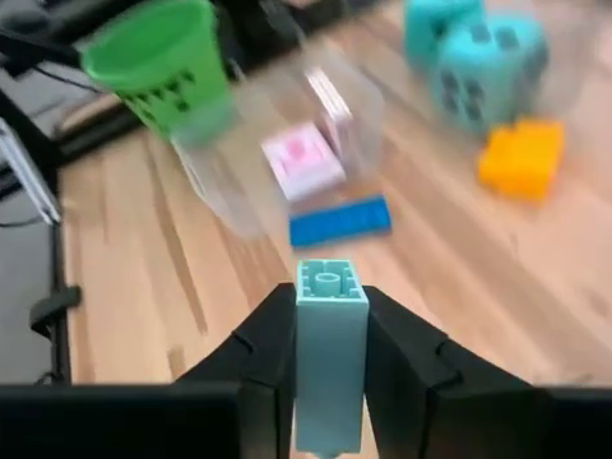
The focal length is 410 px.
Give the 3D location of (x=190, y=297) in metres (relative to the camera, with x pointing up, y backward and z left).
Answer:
(-0.068, -0.408, 0.116)

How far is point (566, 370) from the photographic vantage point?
292mm

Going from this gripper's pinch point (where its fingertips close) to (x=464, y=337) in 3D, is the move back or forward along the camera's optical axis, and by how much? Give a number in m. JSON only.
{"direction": "forward", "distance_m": 0.212}

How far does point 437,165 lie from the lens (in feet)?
1.407

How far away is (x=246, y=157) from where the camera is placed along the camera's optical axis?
1.681ft

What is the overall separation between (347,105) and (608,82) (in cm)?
27.2

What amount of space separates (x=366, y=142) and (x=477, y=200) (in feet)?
0.387

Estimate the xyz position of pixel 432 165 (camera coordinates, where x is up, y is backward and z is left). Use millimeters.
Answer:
(66, -430, -129)

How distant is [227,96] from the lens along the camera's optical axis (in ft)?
1.752

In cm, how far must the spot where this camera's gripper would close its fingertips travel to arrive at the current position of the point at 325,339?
1.9

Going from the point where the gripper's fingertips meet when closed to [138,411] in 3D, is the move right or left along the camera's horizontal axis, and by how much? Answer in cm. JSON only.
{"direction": "left", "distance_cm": 2.0}

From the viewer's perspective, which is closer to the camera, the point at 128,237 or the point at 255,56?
the point at 128,237

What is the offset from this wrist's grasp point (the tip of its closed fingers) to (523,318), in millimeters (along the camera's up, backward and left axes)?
(-48, -210, -159)

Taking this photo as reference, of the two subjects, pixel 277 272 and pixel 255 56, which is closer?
pixel 277 272

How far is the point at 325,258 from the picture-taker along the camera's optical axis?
39.6 cm

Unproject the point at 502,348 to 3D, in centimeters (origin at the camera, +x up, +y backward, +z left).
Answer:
(-8.8, -31.1, -14.5)

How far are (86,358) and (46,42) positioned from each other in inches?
15.61

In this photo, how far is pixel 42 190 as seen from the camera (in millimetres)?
535

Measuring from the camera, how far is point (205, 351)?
0.369 metres

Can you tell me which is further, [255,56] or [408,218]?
[255,56]

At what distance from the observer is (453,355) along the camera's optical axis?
0.069 metres

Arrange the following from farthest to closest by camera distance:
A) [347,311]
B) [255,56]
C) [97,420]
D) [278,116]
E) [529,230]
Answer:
[255,56] > [278,116] > [529,230] > [347,311] > [97,420]

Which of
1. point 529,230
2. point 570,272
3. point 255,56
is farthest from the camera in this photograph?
point 255,56

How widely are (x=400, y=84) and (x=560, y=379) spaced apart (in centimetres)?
36.9

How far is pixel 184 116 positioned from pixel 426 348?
19.22 inches

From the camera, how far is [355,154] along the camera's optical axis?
0.417 metres

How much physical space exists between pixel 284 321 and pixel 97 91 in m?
0.773
